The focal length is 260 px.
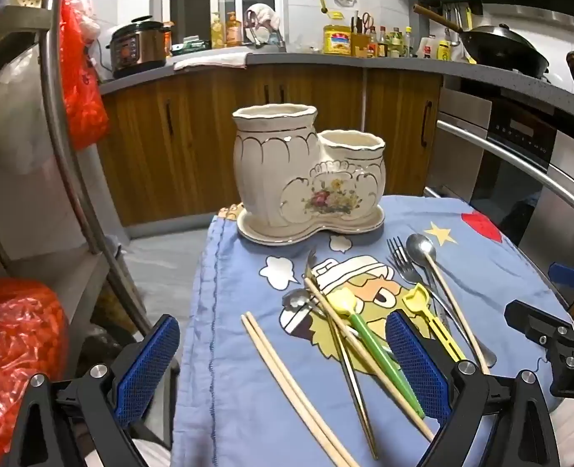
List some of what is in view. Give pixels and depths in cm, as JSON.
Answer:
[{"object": "spoon", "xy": [421, 247], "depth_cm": 27.9}, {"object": "yellow-handled utensil", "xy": [437, 323], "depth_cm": 19.3}, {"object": "holder", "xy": [308, 172], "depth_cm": 24.3}, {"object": "fork", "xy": [404, 260], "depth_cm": 27.9}, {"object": "green-handled utensil", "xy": [383, 360], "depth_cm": 17.0}]

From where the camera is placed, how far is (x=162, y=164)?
0.995m

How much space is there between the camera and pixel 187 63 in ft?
2.495

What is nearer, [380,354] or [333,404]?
[333,404]

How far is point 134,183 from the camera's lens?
3.295ft

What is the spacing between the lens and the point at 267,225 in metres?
0.280

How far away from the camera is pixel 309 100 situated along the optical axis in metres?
0.982

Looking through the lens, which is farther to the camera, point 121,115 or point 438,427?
point 121,115

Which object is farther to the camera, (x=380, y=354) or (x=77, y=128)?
(x=77, y=128)

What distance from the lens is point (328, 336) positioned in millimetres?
203

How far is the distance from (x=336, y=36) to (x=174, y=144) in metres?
1.050

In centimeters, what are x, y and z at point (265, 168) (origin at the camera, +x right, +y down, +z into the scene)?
(-2.0, -6.0, 23.3)

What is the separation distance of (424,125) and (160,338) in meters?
0.856

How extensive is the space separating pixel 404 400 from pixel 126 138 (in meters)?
1.188

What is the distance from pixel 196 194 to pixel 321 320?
103.6 cm

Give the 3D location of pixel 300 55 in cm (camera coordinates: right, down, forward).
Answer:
(5.7, -70.5, 84.3)

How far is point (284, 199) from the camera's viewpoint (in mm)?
250

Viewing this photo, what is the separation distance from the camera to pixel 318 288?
23.1 centimetres
